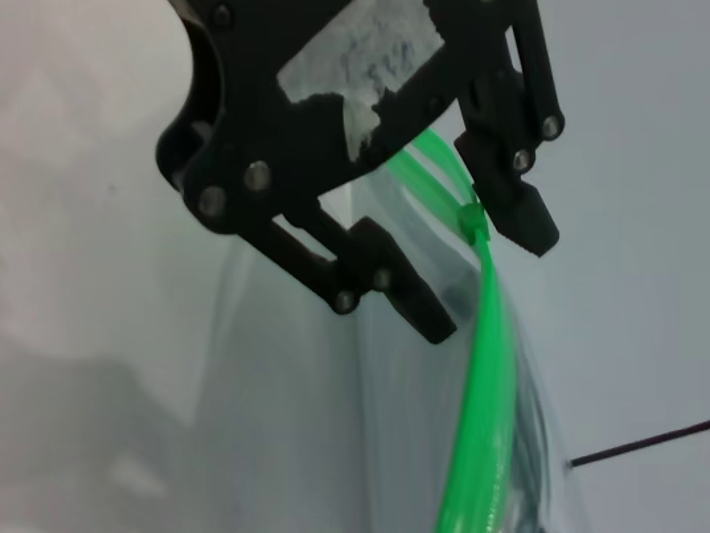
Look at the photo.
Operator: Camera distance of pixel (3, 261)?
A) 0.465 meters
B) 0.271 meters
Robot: B
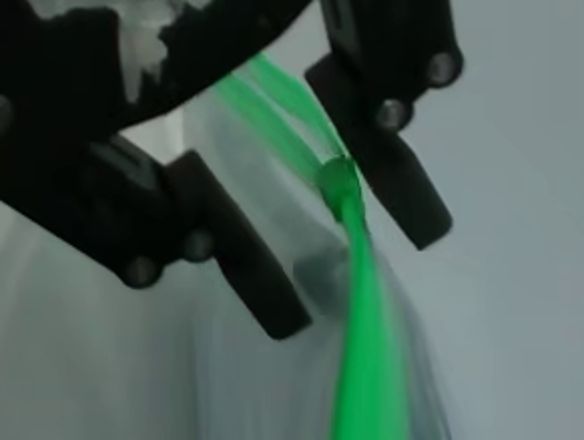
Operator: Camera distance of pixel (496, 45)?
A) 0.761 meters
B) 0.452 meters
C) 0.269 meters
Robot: B
